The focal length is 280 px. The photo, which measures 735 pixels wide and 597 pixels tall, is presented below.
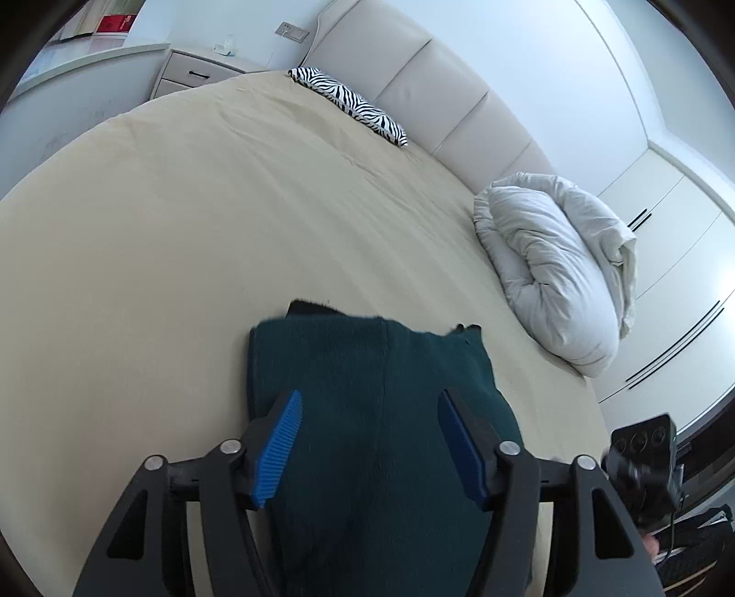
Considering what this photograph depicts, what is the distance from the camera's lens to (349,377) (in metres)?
0.161

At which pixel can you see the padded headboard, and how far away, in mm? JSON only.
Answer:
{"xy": [426, 87], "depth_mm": 1189}

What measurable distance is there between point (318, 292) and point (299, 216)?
91 mm

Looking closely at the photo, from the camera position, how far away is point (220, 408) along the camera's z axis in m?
0.121

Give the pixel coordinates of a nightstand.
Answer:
[198, 74]

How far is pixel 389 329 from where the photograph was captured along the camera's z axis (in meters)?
0.192

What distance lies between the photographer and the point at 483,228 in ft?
2.872

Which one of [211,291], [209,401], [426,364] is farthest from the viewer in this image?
[426,364]

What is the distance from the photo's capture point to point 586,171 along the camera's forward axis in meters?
1.546

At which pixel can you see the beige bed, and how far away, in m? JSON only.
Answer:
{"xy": [184, 238], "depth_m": 0.158}

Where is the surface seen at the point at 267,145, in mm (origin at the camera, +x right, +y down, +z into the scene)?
(-127, -219, 301)

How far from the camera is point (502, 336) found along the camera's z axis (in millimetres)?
445

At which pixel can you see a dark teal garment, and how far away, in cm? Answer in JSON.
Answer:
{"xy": [376, 404], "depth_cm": 15.6}

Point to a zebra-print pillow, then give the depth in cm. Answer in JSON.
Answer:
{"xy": [354, 105], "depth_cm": 95.9}

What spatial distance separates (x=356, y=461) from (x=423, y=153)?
161.2cm

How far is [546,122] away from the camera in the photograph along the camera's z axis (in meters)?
1.316

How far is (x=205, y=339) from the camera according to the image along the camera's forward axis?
13.5 cm

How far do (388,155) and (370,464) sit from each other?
2.879 feet

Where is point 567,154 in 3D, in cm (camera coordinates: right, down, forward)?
(150.3, -121.3, 146.0)

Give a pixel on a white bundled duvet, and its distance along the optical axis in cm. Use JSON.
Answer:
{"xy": [560, 271], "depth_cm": 53.2}

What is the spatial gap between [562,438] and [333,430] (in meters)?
0.495

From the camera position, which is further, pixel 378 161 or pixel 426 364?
pixel 378 161

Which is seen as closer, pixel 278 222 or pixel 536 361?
pixel 278 222
